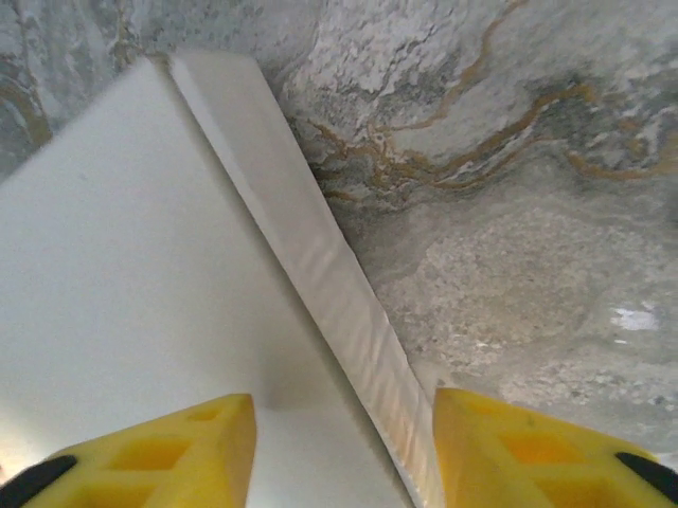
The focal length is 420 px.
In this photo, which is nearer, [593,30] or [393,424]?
[593,30]

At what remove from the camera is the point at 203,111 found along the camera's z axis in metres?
0.074

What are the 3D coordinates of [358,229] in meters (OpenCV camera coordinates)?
(0.005, -0.006, 0.106)

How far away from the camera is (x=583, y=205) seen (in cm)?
8.5

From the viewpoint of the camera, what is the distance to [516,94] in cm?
8.2

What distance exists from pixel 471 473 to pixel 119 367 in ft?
0.343

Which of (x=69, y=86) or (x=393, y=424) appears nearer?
(x=393, y=424)

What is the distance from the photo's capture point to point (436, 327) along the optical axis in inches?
4.30

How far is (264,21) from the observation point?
9.4cm

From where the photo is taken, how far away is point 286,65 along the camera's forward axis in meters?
0.096

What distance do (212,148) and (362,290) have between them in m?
0.051

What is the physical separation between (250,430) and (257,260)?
0.039 meters

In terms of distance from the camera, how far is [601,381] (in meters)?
0.099

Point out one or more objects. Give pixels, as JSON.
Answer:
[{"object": "white panel", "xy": [117, 243]}]

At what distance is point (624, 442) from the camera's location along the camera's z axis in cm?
6.6

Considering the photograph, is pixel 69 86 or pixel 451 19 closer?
pixel 451 19

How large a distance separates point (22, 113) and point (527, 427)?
0.167m

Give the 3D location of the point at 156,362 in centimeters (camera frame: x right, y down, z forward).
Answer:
(-5.2, 3.1, 11.7)
